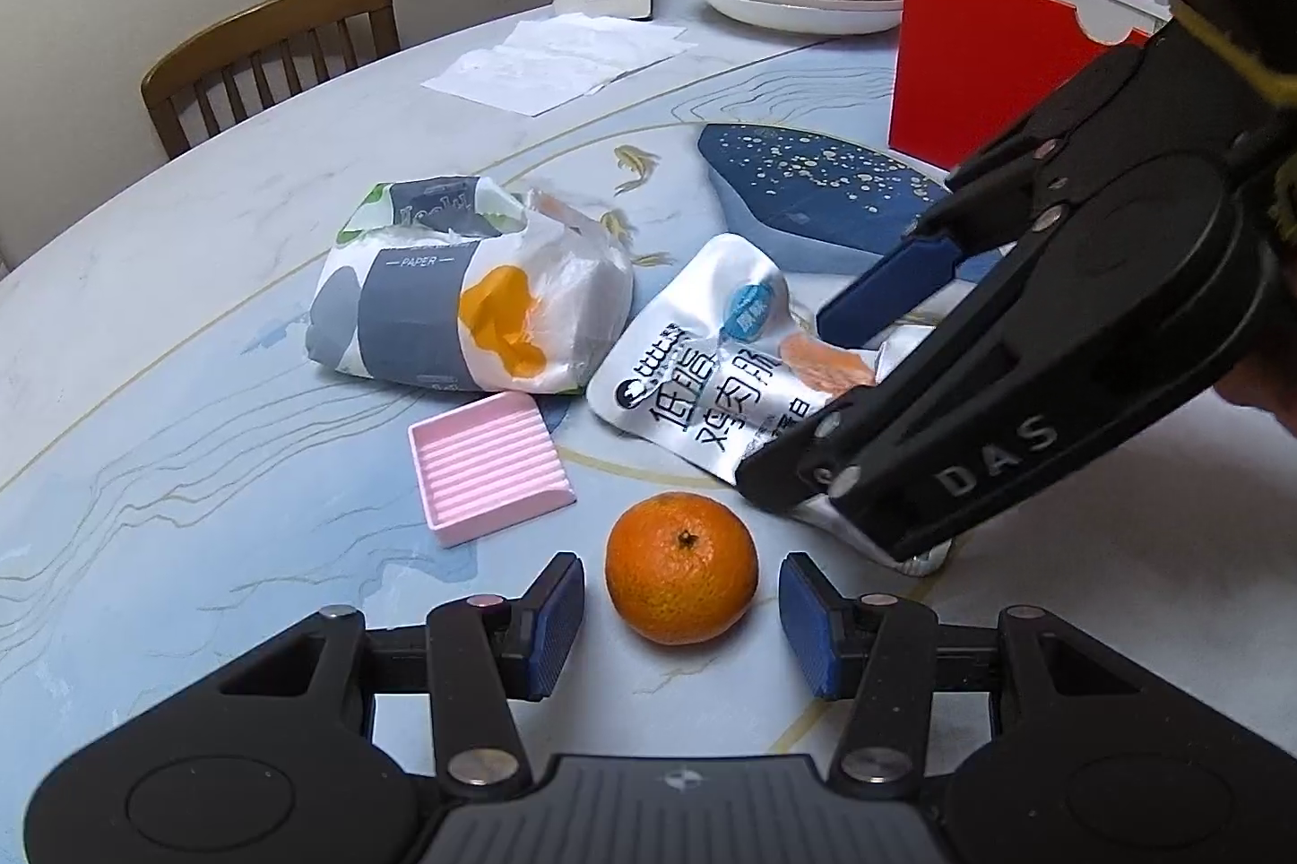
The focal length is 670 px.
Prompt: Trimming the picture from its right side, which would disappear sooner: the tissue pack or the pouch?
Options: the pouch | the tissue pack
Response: the pouch

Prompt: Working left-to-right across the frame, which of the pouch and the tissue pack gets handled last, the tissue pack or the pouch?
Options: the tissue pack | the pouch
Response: the pouch

